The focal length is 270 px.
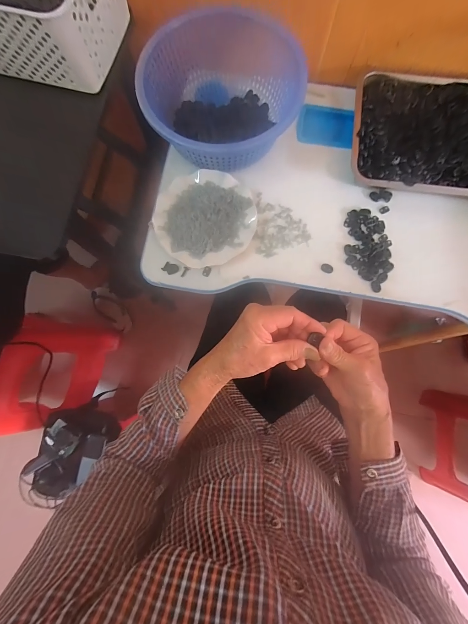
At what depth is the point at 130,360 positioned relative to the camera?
3.451 ft

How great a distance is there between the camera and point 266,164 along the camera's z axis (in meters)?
0.53

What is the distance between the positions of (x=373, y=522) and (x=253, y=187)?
1.801 feet

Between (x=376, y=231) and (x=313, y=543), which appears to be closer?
(x=313, y=543)

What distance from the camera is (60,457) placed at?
0.68 meters

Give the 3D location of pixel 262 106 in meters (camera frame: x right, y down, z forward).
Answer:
(0.058, -0.415, 0.538)

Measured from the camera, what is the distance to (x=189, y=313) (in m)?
1.02

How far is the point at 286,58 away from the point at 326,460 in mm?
685

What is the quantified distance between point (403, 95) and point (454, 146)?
0.463 ft

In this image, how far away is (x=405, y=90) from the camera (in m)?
0.51

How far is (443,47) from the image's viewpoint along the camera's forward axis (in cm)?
46.8

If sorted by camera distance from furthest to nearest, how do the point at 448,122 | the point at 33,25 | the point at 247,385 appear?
the point at 247,385, the point at 448,122, the point at 33,25

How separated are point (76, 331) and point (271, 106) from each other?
0.88 m

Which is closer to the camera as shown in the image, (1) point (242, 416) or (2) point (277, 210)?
(1) point (242, 416)

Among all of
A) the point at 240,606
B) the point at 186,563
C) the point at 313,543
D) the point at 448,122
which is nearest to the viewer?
the point at 240,606

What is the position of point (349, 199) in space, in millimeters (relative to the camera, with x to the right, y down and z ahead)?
(221, -216, 510)

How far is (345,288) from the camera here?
0.48 meters

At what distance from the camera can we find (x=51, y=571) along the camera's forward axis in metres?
0.21

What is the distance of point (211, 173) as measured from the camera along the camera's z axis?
508mm

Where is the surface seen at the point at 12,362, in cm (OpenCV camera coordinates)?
(-54.4, 12.3, 65.3)

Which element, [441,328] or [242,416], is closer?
[242,416]

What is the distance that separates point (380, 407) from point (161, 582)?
270 millimetres

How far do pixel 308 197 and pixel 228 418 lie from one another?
431mm
